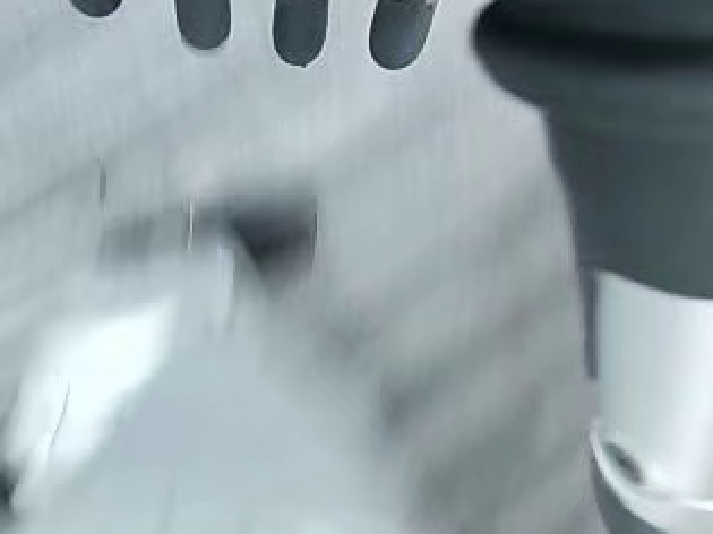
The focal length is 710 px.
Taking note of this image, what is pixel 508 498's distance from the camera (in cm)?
66.9

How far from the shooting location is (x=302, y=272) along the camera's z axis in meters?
0.611

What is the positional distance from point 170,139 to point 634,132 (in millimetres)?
549

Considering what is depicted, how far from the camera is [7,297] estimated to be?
0.543 metres

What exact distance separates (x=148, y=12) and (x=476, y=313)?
389 millimetres

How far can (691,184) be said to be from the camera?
69 mm

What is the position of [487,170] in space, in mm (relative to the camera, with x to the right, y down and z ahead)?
(115, -88, 655)

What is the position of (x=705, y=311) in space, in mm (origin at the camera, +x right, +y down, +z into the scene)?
(39, 5, 88)

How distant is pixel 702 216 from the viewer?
0.071 metres

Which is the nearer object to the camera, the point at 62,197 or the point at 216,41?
the point at 216,41

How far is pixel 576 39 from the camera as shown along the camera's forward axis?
0.221ft

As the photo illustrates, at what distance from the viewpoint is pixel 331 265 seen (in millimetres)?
618

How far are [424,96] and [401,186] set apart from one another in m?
0.084

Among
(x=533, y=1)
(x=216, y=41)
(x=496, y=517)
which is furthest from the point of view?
(x=496, y=517)

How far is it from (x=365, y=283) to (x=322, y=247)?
0.050m

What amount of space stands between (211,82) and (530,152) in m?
0.294

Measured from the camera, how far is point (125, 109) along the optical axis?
56.6 cm

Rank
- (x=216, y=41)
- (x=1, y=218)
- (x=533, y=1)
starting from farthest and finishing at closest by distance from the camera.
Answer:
(x=1, y=218)
(x=216, y=41)
(x=533, y=1)

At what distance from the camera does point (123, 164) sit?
22.30 inches

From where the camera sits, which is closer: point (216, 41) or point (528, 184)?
point (216, 41)

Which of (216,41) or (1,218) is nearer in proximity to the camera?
(216,41)

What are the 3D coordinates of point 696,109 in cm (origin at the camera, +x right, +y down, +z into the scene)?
(2.8, -1.3, 6.4)
